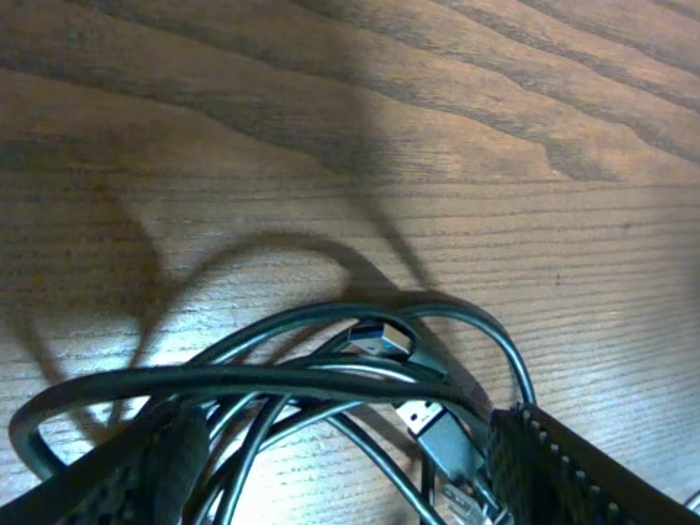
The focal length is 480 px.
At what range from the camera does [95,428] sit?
115 mm

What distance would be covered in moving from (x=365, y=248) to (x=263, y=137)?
4.2cm

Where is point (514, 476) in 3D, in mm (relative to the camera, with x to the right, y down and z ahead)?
(32, 41, 91)

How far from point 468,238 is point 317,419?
0.07 meters

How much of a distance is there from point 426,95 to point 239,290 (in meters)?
0.07

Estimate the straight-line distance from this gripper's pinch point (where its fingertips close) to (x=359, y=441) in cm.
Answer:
5.2

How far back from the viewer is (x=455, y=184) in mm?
144

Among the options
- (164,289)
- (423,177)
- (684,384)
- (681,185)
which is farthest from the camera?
(684,384)

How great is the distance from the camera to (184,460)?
94mm

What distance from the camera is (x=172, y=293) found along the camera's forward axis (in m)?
0.12

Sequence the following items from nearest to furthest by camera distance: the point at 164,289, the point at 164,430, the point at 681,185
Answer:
1. the point at 164,430
2. the point at 164,289
3. the point at 681,185

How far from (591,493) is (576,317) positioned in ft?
0.42

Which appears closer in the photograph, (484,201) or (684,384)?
(484,201)

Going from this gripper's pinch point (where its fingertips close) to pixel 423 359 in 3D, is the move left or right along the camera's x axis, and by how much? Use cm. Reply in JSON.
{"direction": "right", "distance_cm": 2.4}

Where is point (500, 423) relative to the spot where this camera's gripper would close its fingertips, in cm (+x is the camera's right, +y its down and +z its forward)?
(3.3, 0.1, 0.6)

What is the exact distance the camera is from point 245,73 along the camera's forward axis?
0.364ft

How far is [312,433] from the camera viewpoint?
0.14 metres

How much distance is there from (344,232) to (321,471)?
0.07 meters

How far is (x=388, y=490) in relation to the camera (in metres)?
0.16

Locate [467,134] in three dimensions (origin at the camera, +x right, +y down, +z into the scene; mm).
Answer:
(35, -38, 142)

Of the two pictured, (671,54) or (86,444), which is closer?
(86,444)

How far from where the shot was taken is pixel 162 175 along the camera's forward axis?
0.11 meters

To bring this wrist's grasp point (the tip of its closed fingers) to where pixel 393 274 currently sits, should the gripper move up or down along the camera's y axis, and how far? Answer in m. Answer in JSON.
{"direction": "up", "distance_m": 0.030}

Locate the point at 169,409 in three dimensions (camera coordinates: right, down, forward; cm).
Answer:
(-3.4, 2.7, 8.8)

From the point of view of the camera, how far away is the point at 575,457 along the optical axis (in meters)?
0.07

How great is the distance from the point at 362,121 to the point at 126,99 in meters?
0.06

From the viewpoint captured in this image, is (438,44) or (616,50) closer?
(438,44)
